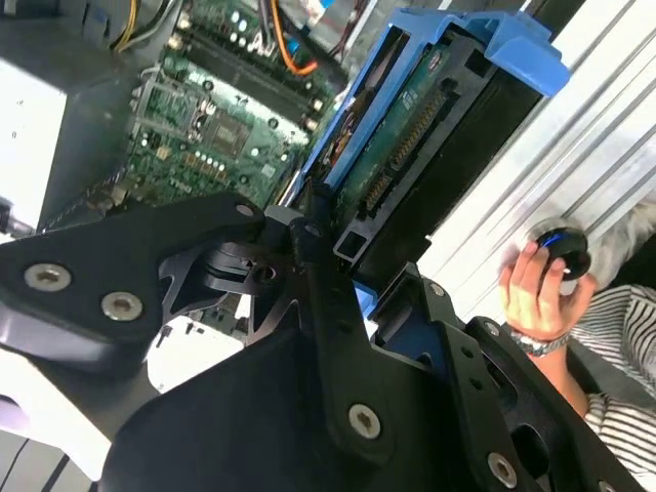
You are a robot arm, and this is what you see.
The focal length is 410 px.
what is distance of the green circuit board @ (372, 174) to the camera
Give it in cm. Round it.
13 centimeters
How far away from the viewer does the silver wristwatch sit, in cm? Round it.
55 centimeters
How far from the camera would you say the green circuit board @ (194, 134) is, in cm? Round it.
44 centimeters
